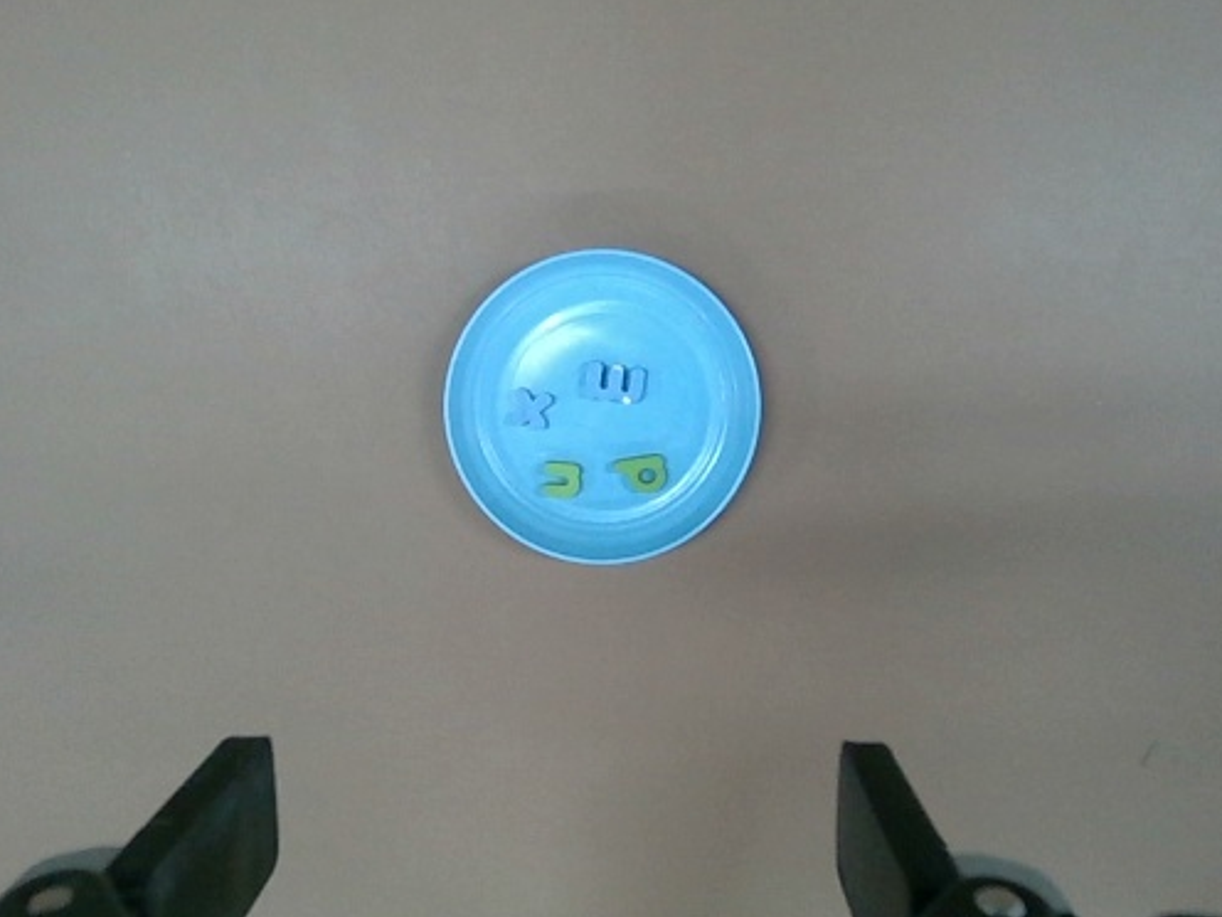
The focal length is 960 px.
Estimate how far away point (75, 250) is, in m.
0.61
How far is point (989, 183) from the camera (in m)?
0.61
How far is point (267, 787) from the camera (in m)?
0.15
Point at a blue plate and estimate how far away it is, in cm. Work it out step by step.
Pixel: (599, 388)
Edges: (492, 295), (713, 517)
Apparent size = sqrt((713 - 492)^2 + (517 - 295)^2) = 313 px
Real size: about 19.8 cm
Depth = focal length * real size / apparent size = 960 * 19.8 / 313 = 60.7 cm
